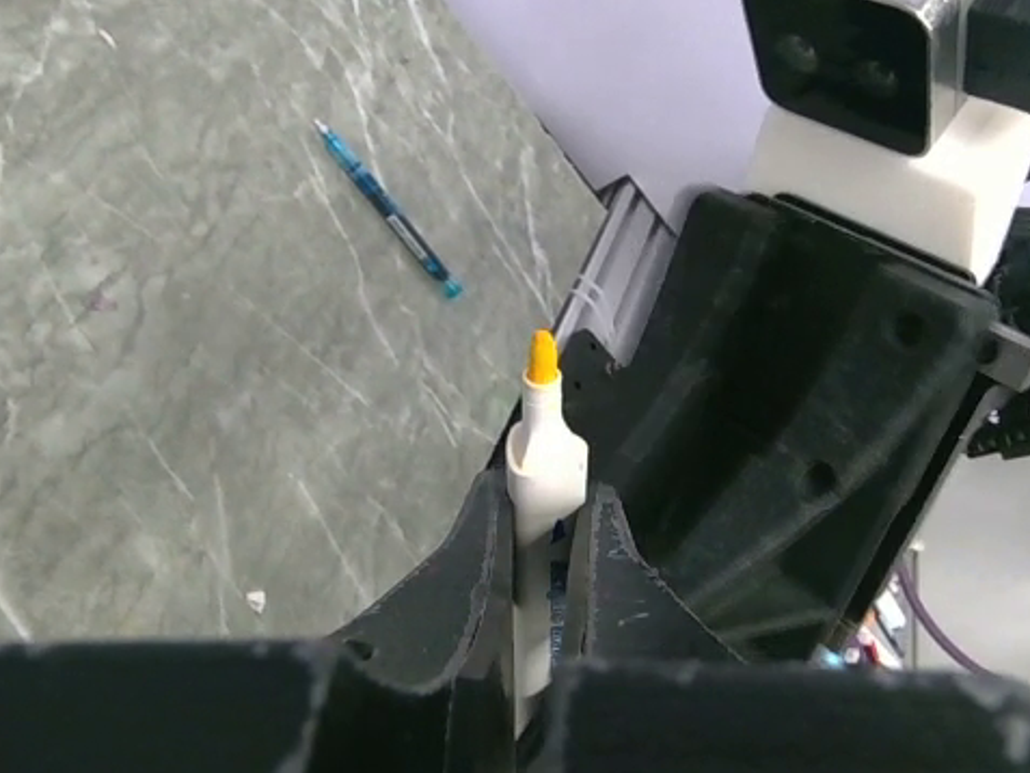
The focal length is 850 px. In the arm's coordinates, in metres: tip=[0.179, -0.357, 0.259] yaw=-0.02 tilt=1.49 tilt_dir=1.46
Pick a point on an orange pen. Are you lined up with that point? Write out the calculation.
Orange pen: at (536, 441)
Where the gripper would land if lowered vertically: (39, 698)
Error right in the picture ≈ -0.021 m, ignoring height (the point only appears right of the landing spot because of the viewpoint)
Error up in the picture ≈ -0.003 m
Picture right, in the arm's axes = (cos(yaw), sin(yaw)) = (cos(-0.02), sin(-0.02)) = (1.000, -0.020)
Picture up, in the arm's axes = (-sin(yaw), cos(yaw)) = (0.020, 1.000)
Move = error right × picture right + error up × picture up = -0.021 × (1.000, -0.020) + (-0.003) × (0.020, 1.000) = (-0.021, -0.003) m
New position = tip + move = (0.179, -0.357) + (-0.021, -0.003) = (0.158, -0.360) m
Length of the move = √((-0.021)² + (-0.003)²) = 0.021 m
Lined up (within 0.02 m)? 0.021 ≥ 0.02, so no
